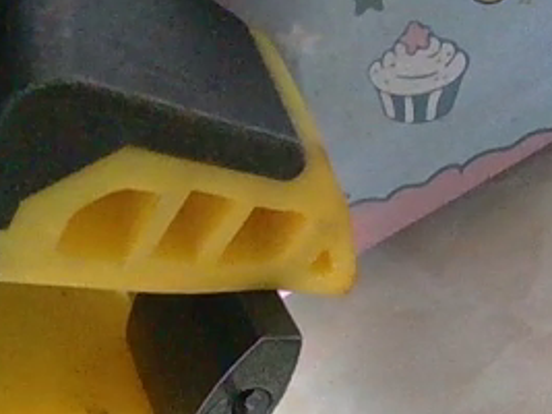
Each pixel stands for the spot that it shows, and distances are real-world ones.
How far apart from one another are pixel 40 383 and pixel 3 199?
4.3 cm

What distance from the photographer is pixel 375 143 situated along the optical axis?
14.6cm

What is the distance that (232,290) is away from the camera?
10.9cm

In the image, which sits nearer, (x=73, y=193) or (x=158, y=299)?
(x=73, y=193)

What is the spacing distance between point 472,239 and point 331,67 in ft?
0.161

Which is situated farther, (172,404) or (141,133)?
(172,404)

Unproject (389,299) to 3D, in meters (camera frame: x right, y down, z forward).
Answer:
(0.023, 0.019, 0.166)

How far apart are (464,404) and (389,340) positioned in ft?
0.075

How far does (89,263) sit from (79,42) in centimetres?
2.4

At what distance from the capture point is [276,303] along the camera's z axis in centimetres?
11.3

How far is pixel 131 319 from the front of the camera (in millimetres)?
126

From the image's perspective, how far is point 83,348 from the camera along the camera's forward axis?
0.122 metres

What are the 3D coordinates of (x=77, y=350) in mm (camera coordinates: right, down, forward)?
(-30, 22, 121)

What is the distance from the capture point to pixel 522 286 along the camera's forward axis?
0.487 feet

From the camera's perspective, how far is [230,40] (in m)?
0.113

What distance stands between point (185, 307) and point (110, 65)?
0.045m

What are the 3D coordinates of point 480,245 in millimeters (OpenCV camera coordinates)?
(40, 8, 160)

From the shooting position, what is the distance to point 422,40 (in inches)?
5.41

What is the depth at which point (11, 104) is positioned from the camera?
7.3 centimetres

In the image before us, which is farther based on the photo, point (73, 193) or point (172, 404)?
point (172, 404)
